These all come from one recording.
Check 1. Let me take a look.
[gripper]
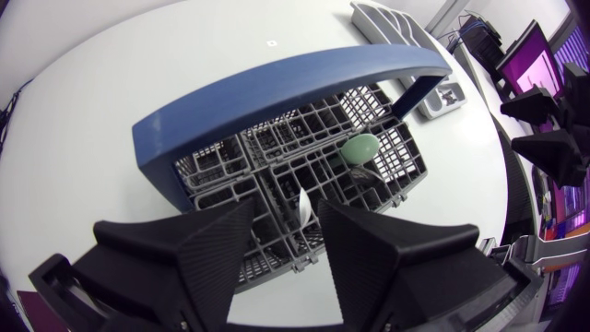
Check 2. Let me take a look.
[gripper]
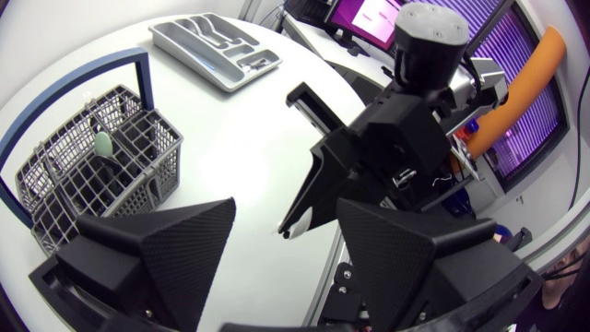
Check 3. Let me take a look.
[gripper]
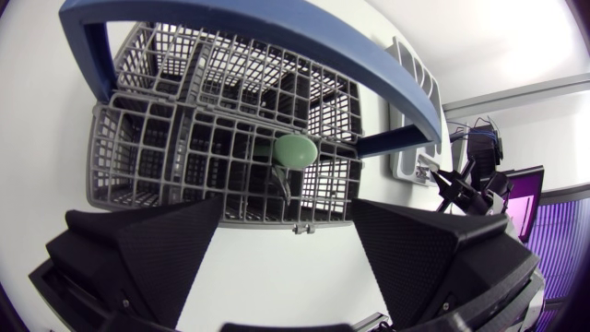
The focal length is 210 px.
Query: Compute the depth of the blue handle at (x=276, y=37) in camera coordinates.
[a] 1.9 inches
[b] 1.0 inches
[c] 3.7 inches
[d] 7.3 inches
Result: a
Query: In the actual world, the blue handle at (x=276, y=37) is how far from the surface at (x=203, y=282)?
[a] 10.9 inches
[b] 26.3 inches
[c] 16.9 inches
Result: a
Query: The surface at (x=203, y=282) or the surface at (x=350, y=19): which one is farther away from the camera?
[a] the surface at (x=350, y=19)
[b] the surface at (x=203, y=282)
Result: a
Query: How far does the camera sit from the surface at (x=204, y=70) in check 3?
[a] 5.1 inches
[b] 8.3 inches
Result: a
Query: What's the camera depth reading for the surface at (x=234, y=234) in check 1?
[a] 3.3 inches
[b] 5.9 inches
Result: a
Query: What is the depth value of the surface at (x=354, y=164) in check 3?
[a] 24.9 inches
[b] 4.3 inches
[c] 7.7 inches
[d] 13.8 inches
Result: c
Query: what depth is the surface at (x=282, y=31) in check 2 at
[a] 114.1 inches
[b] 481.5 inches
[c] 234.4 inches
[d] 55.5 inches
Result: d
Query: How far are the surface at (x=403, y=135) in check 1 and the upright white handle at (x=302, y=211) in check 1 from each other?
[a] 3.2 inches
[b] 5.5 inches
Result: b
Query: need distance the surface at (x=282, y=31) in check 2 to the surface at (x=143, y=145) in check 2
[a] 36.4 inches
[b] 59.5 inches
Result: b
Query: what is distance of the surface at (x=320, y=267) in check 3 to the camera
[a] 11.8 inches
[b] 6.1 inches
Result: a
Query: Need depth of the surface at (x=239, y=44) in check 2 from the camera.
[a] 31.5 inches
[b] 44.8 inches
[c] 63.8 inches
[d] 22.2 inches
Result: d
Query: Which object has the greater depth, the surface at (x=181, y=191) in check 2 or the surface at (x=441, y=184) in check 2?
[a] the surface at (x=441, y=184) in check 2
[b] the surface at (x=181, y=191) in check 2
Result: a
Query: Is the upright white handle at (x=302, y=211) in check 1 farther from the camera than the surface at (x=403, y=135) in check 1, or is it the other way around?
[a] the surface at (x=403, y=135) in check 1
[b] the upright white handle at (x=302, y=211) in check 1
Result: a
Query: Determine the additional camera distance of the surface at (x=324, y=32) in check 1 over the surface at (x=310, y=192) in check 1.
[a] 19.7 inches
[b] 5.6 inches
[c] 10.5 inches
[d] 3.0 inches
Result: c
